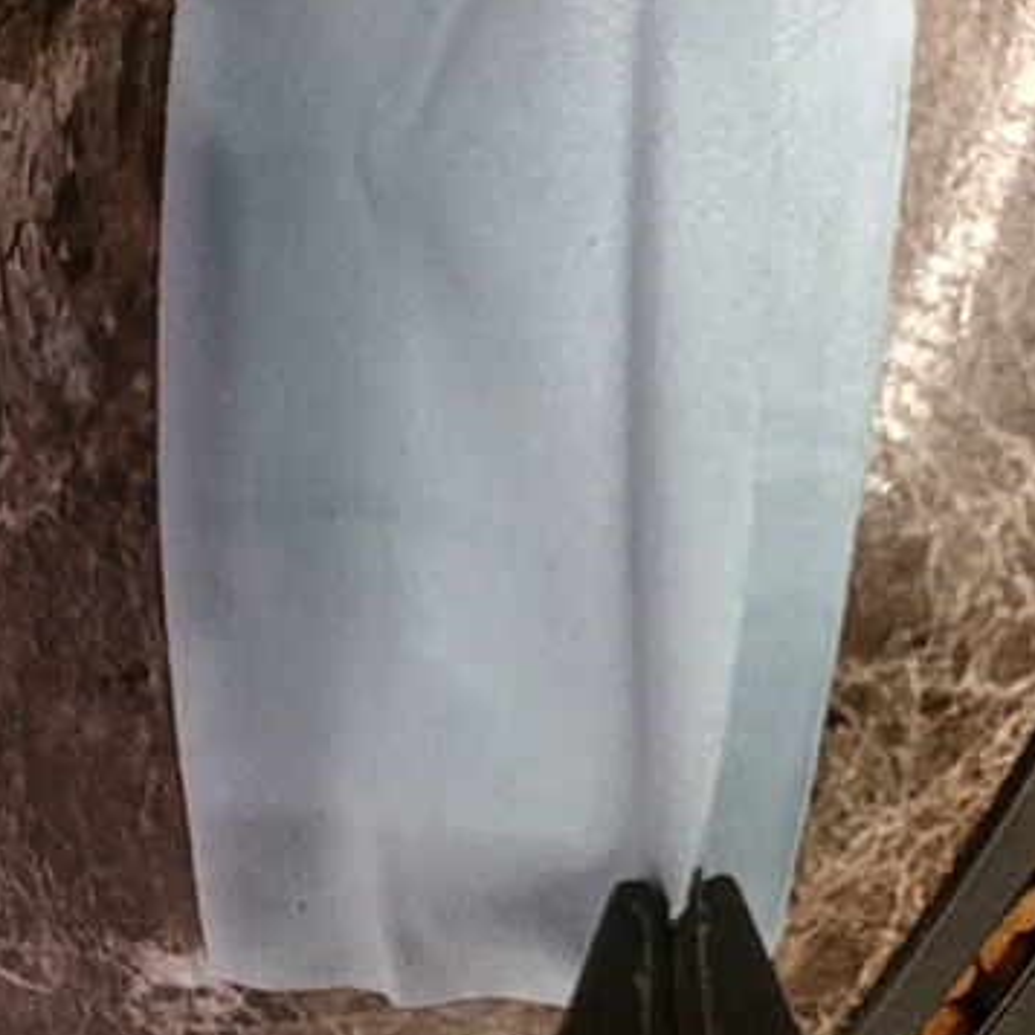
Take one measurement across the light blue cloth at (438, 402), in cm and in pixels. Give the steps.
Actual size ≈ 7.0 cm
Edges: (163, 372), (864, 449)
Apparent size = √((864 - 163)² + (449 - 372)²) = 705 px
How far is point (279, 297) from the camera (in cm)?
9.0
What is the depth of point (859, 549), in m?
0.098
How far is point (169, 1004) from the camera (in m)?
0.110
